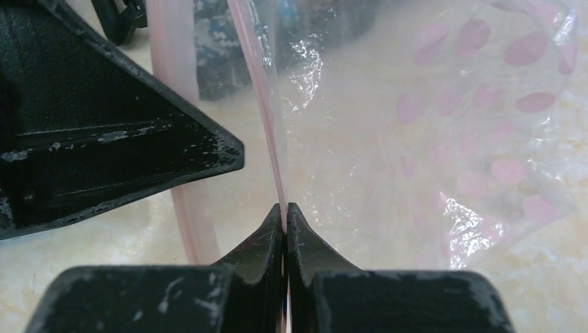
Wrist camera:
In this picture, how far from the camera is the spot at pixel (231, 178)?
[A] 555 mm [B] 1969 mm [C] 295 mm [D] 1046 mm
[C] 295 mm
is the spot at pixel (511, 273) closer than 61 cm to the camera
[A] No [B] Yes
[B] Yes
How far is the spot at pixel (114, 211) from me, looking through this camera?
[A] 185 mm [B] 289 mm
[B] 289 mm
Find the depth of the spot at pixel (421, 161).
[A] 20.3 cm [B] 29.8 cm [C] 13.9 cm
[B] 29.8 cm
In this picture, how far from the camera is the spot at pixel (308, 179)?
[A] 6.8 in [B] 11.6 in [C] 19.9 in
[B] 11.6 in
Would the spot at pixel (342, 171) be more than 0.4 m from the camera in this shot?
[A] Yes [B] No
[B] No
